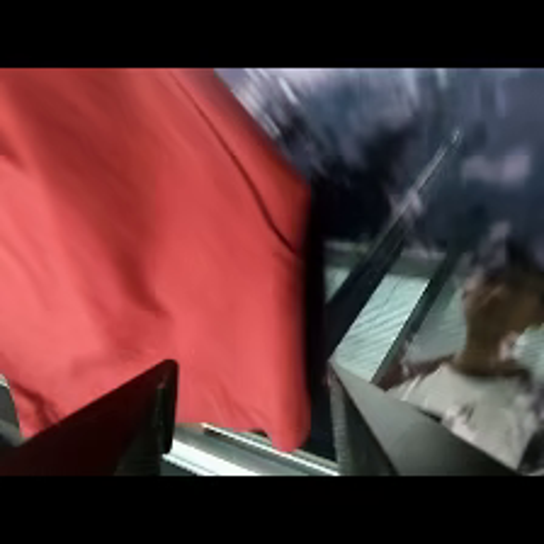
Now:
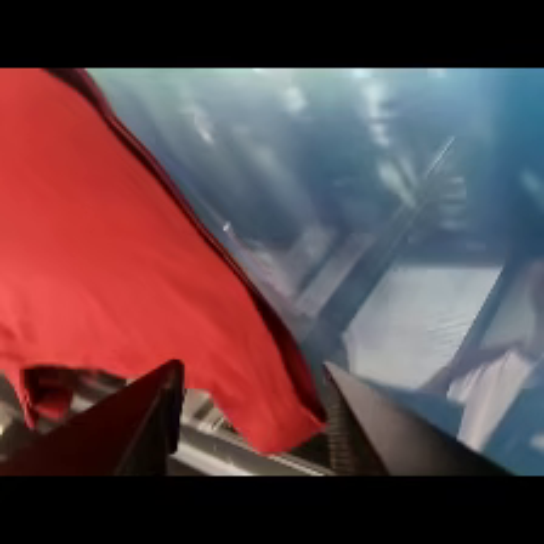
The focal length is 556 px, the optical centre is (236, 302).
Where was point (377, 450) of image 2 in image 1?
on the gripper
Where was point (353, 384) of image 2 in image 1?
on the gripper
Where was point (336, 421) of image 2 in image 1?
on the gripper
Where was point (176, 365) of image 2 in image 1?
on the gripper
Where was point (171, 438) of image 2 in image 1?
on the gripper
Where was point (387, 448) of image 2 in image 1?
on the gripper
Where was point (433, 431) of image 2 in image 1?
on the gripper
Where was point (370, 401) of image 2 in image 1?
on the gripper
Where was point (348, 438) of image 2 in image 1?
on the gripper
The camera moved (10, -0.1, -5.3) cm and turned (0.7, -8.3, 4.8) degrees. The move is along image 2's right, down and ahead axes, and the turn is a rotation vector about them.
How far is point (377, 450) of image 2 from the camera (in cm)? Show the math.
Match in image 1: it moves with the camera, so can't triangulate
Estimated depth ≈ 11.6 cm
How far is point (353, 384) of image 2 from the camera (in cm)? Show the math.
Match in image 1: it moves with the camera, so can't triangulate
Estimated depth ≈ 14.4 cm
